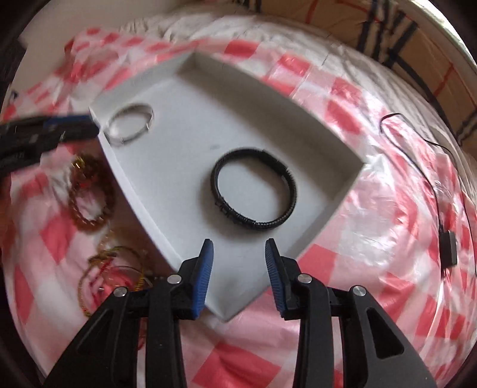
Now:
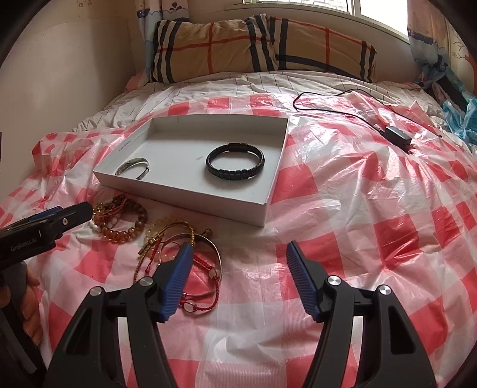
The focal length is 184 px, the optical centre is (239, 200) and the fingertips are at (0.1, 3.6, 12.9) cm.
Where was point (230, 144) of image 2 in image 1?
[265, 152]
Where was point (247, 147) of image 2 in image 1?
[284, 171]
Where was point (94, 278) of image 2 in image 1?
[51, 253]
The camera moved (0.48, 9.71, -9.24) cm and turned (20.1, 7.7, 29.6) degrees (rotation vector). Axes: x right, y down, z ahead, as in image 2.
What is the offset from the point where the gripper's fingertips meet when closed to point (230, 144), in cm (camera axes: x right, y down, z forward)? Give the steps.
In image 1: (265, 152)
Lens distortion: small
Without the rotation = (265, 152) rotated by (-20.1, -7.7, -29.6) degrees = (231, 215)
Parallax in y = 215 - 144 = 71 px
Pixels from centre = 215 - 200 = 15 px
Depth = (focal length * move down - pixels from centre * move ahead) / parallax = (184 * 9.71 - 15 * (-9.24)) / 71 = (1786.64 - (-138.6)) / 71 = 1925.24 / 71 = 27.1 cm
Right of the camera ≈ -1.3 cm
Down from the camera ≈ -8.5 cm
Offset = (right, down, depth) - fingertips = (-1.3, -8.5, 27.1) - (0.1, 3.6, 12.9) = (-1.4, -12.1, 14.2) cm
Between the fingers? no
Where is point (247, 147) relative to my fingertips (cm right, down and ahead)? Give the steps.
In image 1: (284, 171)
Lens distortion: small
Without the rotation = (284, 171) rotated by (-20.1, -7.7, -29.6) degrees = (256, 222)
Parallax in y = 222 - 147 = 75 px
Pixels from centre = 222 - 200 = 22 px
Depth = (focal length * move down - pixels from centre * move ahead) / parallax = (184 * 9.71 - 22 * (-9.24)) / 75 = (1786.64 - (-203.28)) / 75 = 1989.92 / 75 = 26.5 cm
Right of the camera ≈ 1.2 cm
Down from the camera ≈ -7.8 cm
Offset = (right, down, depth) - fingertips = (1.2, -7.8, 26.5) - (0.1, 3.6, 12.9) = (1.1, -11.4, 13.6) cm
Between the fingers? no
